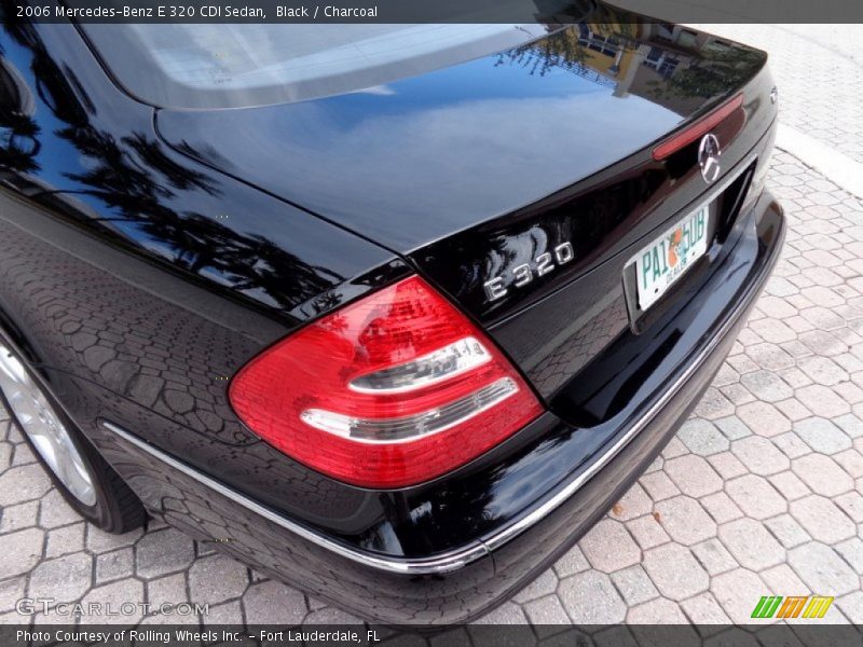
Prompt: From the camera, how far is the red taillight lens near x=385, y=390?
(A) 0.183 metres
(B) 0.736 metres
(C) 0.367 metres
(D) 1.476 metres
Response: (D)

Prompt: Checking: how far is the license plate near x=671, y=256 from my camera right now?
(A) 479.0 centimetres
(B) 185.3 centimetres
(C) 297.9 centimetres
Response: (B)

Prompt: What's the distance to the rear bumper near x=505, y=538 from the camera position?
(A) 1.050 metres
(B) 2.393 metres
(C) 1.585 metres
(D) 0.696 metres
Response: (C)

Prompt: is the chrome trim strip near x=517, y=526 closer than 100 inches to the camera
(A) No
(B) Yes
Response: (B)

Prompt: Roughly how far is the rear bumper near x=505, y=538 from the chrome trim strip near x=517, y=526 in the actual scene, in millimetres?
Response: 27 millimetres

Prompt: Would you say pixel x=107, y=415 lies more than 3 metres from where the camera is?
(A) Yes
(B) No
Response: (B)

